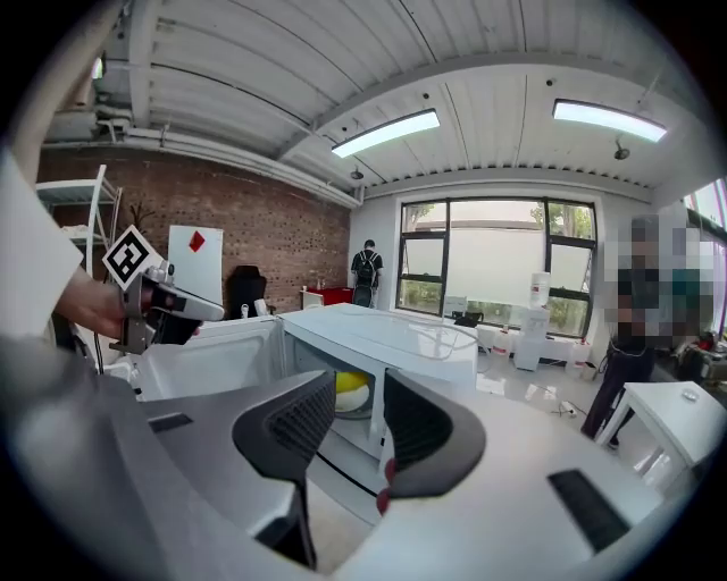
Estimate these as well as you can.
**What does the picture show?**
A fisheye view from a gripper shows a bright room with white furniture, a brick wall, large windows and a few people in the background.

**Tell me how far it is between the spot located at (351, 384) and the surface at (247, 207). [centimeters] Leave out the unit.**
281

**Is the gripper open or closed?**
The gripper is open, with a gap between its two dark fingers.

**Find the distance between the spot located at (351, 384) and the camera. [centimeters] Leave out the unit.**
44

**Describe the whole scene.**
A gripper with two dark, ridged fingers points into a bright room with white furniture and a brick wall on the left. Another handheld device with a black-and-white square marker is on the left, and a person wearing a backpack stands near the back wall. Large windows and a water dispenser are at the back, with bright lights on the ceiling.

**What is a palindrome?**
A palindrome is a word or phrase that reads the same forwards and backwards, such as "level".

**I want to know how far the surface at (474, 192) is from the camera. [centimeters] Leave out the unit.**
239

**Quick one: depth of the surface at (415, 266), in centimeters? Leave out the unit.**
336

